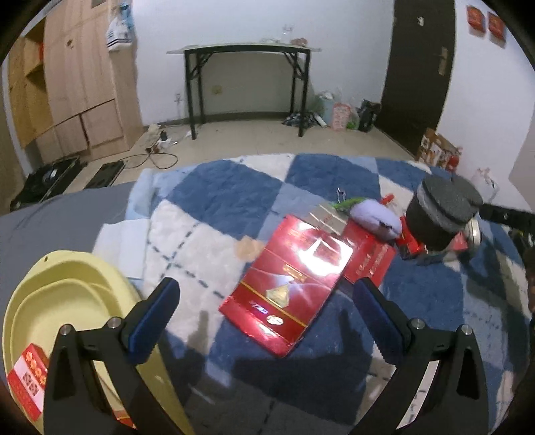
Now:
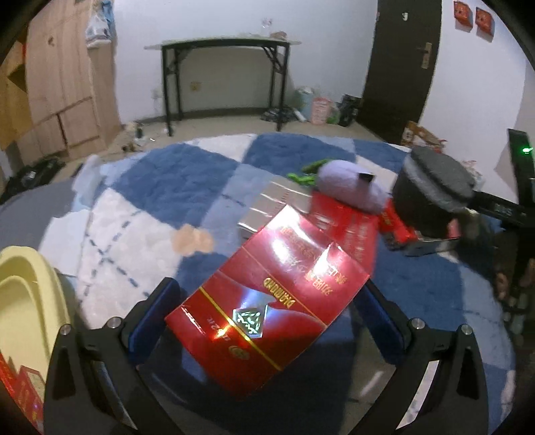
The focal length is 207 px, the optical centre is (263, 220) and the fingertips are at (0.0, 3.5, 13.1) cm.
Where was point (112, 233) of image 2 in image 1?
[176, 241]
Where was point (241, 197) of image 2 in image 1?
[287, 214]
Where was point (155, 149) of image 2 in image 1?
[201, 163]
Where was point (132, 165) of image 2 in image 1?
[184, 179]
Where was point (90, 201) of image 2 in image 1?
[147, 211]
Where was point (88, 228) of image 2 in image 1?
[149, 236]
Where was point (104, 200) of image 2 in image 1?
[162, 211]
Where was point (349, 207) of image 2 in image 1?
[373, 235]
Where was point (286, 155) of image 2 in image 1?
[320, 176]
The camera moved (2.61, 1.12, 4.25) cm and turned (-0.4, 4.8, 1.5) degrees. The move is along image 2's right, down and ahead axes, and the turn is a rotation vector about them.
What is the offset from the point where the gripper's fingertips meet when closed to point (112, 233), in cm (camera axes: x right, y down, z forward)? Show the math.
In image 1: (176, 241)
Lens distortion: too large to triangulate
Depth by eye ≈ 13.9 cm
Right of the camera ≈ -12.7 cm
Down from the camera ≈ 1.1 cm
From the fingertips = (right, down, depth) − fingertips = (-12.7, 1.1, 13.9) − (0.0, 3.5, 13.1) = (-12.7, -2.4, 0.8) cm
Would the fingertips close on that exact spot? no
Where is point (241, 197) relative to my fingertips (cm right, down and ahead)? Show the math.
In image 1: (287, 214)
Lens distortion: small
With the camera's turn undone = (287, 214) rotated by (0.4, -4.8, -1.5) degrees = (269, 212)
Disparity in x = 269 − 241 = 28 px
Pixels from centre = 269 − 263 = 6 px
Depth = (focal length × move right − pixels from centre × move ahead) / disparity = (207 × 2.61 − 6 × 4.25) / 28 = (540.27 − 25.5) / 28 = 514.77 / 28 = 18.4 cm
Right of the camera = (x − centre x) × depth / focal length = (241 − 263) × 18.4 / 207 = -2.0 cm
Down from the camera = (y − centre y) × depth / focal length = (197 − 220) × 18.4 / 207 = -2.0 cm
From the fingertips = (right, down, depth) − fingertips = (-2.0, -2.0, 18.4) − (0.0, 3.5, 13.1) = (-2.0, -5.5, 5.3) cm
Would the fingertips close on that exact spot? no
